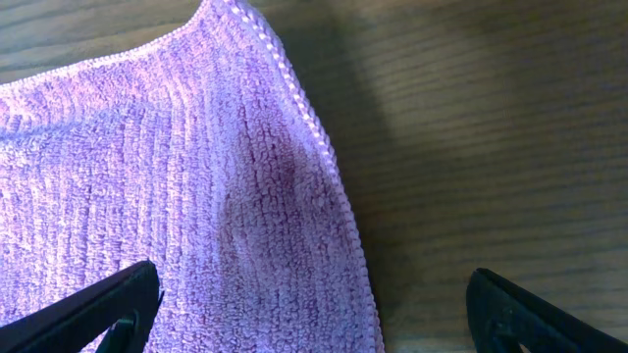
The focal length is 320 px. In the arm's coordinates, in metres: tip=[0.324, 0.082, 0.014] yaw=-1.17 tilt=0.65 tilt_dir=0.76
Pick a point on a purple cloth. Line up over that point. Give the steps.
Purple cloth: pixel (169, 168)
Where the gripper would land: (326, 281)
Gap right in the picture ≈ -0.068 m
Gap up in the picture ≈ 0.044 m
Picture right, in the arm's axes = (cos(yaw), sin(yaw)) = (cos(-1.17), sin(-1.17)) = (0.390, -0.921)
Picture up, in the arm's axes = (-sin(yaw), cos(yaw)) = (0.921, 0.390)
Move = gap right × picture right + gap up × picture up = -0.068 × (0.390, -0.921) + 0.044 × (0.921, 0.390) = (0.014, 0.080) m
Target = tip + move = (0.324, 0.082) + (0.014, 0.080) = (0.338, 0.162) m
Length of the move = √(0.014² + 0.080²) = 0.081 m
Lined up before the move (within 0.02 m)? 0.081 ≥ 0.02, so no
